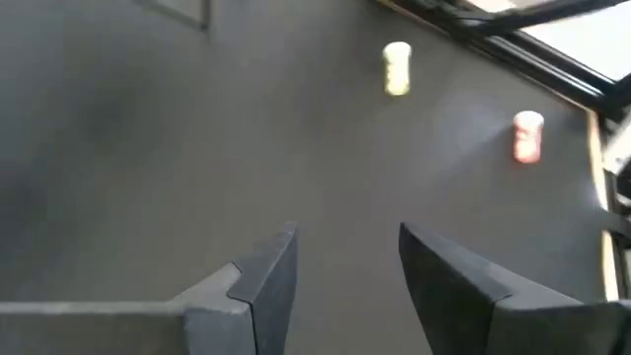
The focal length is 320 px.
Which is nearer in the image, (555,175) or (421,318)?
(421,318)

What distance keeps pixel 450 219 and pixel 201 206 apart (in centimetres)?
23.3

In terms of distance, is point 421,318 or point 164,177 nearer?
point 421,318

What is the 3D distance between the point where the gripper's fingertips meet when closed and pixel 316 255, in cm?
16.0

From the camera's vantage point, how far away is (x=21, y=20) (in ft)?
0.949

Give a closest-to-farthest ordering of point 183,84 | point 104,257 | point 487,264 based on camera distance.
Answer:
point 487,264, point 104,257, point 183,84

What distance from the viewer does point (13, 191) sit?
226mm

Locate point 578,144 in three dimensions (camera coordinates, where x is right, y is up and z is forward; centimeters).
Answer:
(35.1, 4.9, 42.6)

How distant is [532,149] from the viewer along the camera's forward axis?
37.6 cm

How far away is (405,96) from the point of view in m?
0.378

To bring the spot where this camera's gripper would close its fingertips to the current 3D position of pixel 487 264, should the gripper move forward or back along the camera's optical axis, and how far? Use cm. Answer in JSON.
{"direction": "back", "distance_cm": 4.0}

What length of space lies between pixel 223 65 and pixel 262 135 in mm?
92

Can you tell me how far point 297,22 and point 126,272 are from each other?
32.4 centimetres

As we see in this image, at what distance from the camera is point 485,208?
33.4 centimetres

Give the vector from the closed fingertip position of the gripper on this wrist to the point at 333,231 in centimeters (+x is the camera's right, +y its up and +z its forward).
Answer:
(0.3, -2.5, 16.8)

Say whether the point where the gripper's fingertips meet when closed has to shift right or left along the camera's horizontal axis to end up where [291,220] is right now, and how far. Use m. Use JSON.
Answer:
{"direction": "left", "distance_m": 0.033}

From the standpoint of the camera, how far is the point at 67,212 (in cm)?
22.8

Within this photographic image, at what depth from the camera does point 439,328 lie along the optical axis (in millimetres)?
77

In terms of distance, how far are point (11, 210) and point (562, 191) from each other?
1.739 feet

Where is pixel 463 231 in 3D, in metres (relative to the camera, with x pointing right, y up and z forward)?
(0.144, -0.050, 0.314)

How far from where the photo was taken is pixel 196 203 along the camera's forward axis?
256mm

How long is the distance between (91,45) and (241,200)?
0.209 metres

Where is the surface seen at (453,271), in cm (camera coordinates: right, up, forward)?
(2.9, -2.0, 6.8)

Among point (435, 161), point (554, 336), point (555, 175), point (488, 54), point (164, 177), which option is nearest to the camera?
point (554, 336)

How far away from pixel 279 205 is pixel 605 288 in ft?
1.146

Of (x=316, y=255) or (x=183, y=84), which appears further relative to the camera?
(x=183, y=84)

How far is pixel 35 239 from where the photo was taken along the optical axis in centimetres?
21.6
